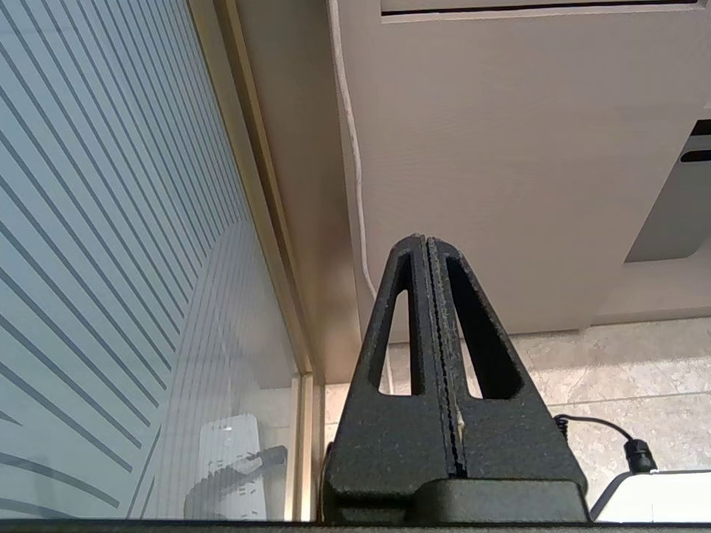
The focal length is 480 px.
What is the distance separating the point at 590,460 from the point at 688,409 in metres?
0.194

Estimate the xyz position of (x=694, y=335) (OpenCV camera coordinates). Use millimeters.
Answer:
(602, 123, 817)

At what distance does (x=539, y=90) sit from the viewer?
0.475m

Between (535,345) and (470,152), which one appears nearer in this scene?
(470,152)

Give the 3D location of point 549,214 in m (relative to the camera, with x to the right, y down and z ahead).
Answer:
(0.248, -0.068, 0.606)

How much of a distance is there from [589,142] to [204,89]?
16.16 inches

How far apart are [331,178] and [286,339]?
0.216 metres

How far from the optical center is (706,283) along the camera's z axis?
0.845 m

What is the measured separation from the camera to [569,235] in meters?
0.636

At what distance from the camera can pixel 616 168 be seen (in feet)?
1.817

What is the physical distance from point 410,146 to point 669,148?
0.996ft

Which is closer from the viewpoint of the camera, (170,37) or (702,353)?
(170,37)

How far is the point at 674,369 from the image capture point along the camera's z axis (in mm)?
778

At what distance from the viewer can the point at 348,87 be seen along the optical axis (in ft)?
1.520

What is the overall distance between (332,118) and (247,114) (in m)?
0.089

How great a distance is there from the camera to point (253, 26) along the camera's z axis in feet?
1.231

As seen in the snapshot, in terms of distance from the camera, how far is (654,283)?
84.9 centimetres

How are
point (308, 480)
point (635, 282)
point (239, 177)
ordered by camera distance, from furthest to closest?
point (635, 282) > point (308, 480) > point (239, 177)

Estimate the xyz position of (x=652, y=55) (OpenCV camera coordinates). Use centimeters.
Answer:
(28.9, -20.6, 45.1)

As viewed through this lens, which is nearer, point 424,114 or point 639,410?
point 424,114

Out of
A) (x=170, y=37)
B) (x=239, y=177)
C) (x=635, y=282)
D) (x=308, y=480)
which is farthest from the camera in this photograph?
(x=635, y=282)

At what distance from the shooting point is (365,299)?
0.684 m

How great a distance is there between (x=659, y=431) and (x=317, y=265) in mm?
590
